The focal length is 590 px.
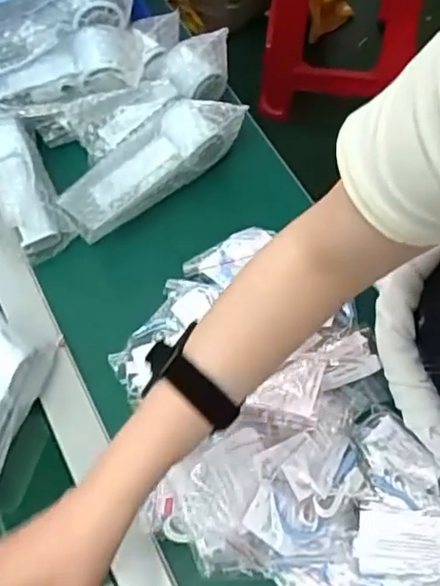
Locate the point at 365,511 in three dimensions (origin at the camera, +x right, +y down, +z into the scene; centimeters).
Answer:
(12.5, 18.1, 51.4)

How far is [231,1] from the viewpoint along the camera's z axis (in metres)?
1.60

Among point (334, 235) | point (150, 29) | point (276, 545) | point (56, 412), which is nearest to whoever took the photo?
point (334, 235)

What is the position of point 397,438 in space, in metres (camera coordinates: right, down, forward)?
(0.162, 0.128, 0.536)

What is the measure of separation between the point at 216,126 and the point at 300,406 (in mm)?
298

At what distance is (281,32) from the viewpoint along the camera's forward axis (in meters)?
1.34

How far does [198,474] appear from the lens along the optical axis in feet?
1.67

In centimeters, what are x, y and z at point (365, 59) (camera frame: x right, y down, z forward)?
(41.8, -67.1, 158.5)

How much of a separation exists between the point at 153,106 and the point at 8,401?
13.16 inches

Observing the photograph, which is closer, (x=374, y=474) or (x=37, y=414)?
(x=374, y=474)

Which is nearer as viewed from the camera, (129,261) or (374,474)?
(374,474)

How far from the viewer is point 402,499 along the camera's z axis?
0.52m

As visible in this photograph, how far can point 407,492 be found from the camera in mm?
521

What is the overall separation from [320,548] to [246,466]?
0.288 ft

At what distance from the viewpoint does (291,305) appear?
1.264 ft

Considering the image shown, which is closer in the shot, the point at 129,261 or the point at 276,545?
the point at 276,545

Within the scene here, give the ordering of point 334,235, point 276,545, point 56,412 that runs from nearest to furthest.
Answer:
point 334,235
point 276,545
point 56,412

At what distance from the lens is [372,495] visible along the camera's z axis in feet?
1.71

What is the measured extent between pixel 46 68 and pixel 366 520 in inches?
21.41

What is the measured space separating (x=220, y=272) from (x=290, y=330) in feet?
0.74

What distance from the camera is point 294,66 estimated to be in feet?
4.56

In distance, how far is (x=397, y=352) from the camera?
53.1 cm

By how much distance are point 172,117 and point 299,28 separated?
878 mm
